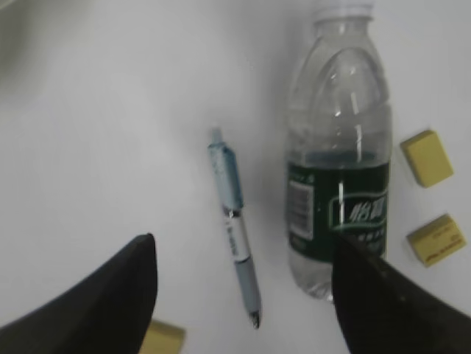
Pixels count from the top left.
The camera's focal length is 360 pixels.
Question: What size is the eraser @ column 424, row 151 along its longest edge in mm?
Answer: 35 mm.

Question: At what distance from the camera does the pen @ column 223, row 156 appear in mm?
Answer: 240 mm.

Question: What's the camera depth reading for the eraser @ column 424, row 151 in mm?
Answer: 238 mm.

